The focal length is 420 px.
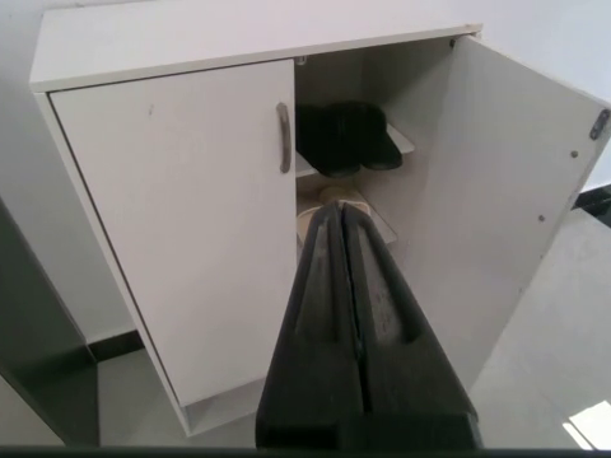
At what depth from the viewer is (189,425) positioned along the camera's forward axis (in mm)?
850

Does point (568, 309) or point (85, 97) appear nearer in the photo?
point (85, 97)

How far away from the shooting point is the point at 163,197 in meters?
0.48

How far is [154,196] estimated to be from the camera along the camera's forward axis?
47.8 cm

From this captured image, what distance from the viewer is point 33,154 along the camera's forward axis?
2.175ft

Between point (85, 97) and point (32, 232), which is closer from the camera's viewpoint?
point (85, 97)

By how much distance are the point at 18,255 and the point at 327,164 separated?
1.740 ft

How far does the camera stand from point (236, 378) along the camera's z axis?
2.583 feet

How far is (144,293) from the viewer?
1.831 ft

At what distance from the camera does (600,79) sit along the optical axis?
109.0 cm

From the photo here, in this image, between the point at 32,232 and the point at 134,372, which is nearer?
the point at 32,232

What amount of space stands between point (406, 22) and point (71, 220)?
2.096ft

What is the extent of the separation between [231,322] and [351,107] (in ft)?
1.33

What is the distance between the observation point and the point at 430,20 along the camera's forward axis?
0.50 metres

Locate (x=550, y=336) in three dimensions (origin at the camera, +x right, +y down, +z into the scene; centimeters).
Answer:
(62.6, 27.6, 107.6)

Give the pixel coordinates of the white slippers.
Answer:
(304, 220)

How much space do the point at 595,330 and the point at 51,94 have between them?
4.221 feet

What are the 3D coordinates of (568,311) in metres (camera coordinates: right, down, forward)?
(0.708, 0.222, 1.134)
